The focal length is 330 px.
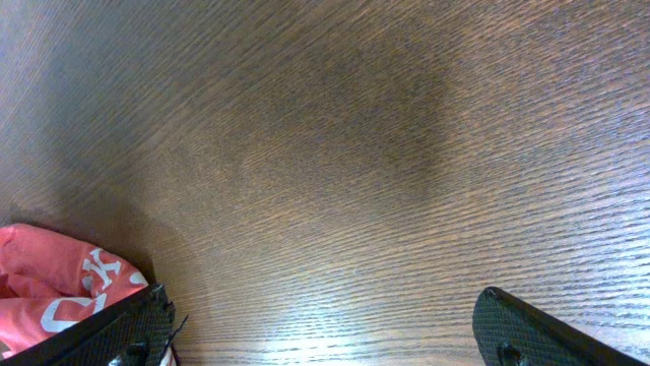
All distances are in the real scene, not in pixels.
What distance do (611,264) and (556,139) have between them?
1.98 inches

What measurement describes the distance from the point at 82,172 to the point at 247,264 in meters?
0.168

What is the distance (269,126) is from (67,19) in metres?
0.175

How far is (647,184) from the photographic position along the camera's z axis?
10.8 cm

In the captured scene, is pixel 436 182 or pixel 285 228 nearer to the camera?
pixel 436 182

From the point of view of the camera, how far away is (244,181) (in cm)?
18.7

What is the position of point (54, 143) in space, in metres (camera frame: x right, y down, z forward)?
(-0.223, -0.032, 0.271)

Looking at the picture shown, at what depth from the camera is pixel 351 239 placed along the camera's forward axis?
165 millimetres

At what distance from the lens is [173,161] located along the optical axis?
8.27 inches

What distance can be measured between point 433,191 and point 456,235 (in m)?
0.021

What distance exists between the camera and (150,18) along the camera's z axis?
18.7cm

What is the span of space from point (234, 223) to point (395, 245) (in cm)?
9.9

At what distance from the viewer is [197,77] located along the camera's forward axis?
18.3cm

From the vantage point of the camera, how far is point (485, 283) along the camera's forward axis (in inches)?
5.55

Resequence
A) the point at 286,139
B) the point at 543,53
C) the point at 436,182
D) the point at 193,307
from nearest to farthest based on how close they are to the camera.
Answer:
the point at 543,53, the point at 436,182, the point at 286,139, the point at 193,307

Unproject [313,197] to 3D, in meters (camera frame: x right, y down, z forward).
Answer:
(-0.004, 0.008, 0.169)

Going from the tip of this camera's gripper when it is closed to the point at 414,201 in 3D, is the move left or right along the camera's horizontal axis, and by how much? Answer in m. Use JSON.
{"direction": "right", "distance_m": 0.041}

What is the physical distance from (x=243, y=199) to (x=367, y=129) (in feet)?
0.283

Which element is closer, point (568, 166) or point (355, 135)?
point (568, 166)

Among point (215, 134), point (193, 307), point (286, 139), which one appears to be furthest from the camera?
point (193, 307)

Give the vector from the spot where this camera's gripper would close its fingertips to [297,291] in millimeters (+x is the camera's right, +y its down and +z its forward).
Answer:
(-14, 29, 97)

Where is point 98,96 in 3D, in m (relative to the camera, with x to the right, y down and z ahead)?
(-0.156, -0.060, 0.228)

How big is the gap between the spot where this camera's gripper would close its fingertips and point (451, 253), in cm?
7.5

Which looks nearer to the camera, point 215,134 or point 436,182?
point 436,182

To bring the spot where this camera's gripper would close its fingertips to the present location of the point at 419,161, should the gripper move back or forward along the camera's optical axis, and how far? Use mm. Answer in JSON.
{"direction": "forward", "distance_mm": 45}

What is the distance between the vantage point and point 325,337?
0.626ft

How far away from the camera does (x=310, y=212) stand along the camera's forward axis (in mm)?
172
